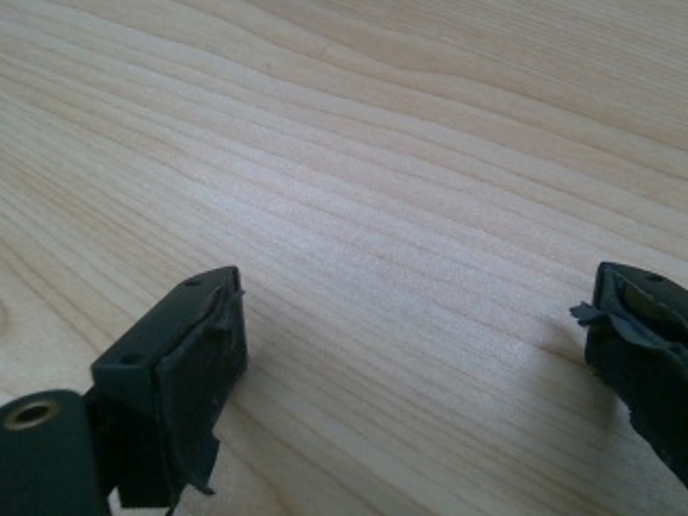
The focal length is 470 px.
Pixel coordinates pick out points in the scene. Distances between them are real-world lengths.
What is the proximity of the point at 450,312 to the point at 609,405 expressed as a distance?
0.128 ft

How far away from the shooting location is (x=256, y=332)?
109mm

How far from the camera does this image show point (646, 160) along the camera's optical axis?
0.13 metres

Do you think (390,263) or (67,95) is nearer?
(390,263)

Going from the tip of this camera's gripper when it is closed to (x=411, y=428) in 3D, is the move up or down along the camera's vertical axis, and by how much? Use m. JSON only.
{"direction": "down", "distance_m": 0.029}

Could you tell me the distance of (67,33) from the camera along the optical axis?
0.17m

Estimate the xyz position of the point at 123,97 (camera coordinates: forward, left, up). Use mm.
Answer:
(150, 68, 50)

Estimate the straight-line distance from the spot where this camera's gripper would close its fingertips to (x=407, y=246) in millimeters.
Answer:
11

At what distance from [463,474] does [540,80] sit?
11.8 cm

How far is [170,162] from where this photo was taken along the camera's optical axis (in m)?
0.14

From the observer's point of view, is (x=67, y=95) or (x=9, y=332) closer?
(x=9, y=332)

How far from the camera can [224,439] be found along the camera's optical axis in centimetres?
9.8

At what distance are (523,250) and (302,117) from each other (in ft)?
0.25

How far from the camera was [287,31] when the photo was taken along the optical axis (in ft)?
0.53

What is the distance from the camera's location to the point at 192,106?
0.15 metres

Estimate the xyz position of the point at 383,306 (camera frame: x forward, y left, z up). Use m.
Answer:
(0.110, -0.010, -0.011)

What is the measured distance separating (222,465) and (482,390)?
5.6 cm

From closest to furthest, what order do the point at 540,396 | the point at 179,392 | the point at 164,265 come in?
the point at 179,392, the point at 540,396, the point at 164,265

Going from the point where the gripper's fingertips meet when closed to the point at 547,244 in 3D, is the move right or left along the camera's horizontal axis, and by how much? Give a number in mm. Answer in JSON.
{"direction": "right", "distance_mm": 35}

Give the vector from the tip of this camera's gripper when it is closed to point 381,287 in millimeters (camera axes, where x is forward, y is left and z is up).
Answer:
(1, 8, 0)

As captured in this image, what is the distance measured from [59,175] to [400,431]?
0.12 meters

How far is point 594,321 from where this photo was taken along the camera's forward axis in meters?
0.08

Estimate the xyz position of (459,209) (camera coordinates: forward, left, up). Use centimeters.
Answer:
(12.2, -3.0, 1.3)

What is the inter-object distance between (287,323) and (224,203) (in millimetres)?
39

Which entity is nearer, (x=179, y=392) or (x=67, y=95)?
(x=179, y=392)

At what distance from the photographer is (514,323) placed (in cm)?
10.6

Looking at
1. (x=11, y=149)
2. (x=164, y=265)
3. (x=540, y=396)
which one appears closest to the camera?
(x=540, y=396)
